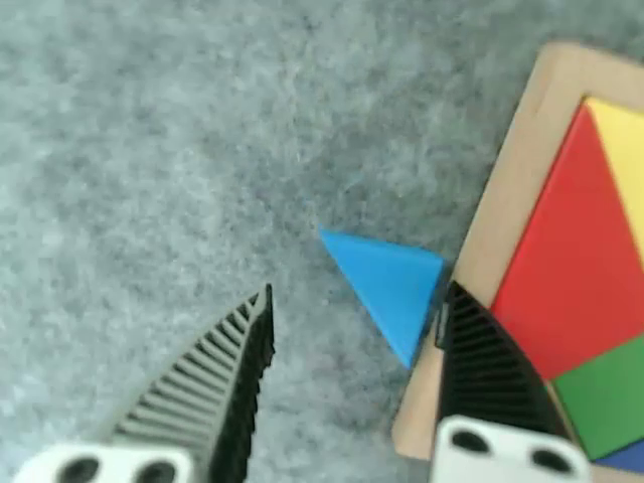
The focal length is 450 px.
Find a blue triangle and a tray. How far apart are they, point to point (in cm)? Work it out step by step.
Blue triangle: pixel (386, 282), depth ≈ 12.1 cm
Tray: pixel (508, 221), depth ≈ 11.7 cm
Gap across the image ≈ 3.4 cm
Depth gap = 12.1 - 11.7 = 0.4 cm
Total distance = √(gap across the image² + depth gap²) = √(3.4² + 0.4²) = 3.4 cm
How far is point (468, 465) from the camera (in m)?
0.07
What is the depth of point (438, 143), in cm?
11.9
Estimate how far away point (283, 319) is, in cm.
13.2
